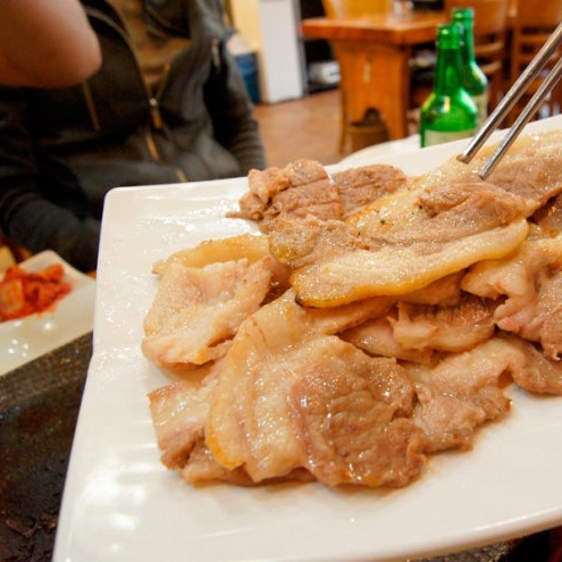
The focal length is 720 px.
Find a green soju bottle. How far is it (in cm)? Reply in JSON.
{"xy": [447, 94], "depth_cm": 101.1}
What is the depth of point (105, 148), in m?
1.125
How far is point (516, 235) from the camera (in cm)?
63.5
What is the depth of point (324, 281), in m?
0.619
